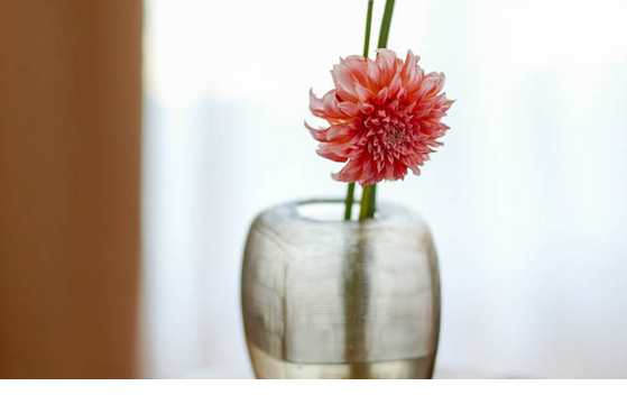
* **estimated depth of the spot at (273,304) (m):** 0.899
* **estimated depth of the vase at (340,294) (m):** 0.879
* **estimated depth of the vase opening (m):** 0.966
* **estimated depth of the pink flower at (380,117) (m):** 0.756
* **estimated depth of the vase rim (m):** 0.944
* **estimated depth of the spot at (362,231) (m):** 0.890
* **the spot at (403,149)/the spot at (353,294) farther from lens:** spot at (353,294)
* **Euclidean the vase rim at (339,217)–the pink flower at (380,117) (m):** 0.200
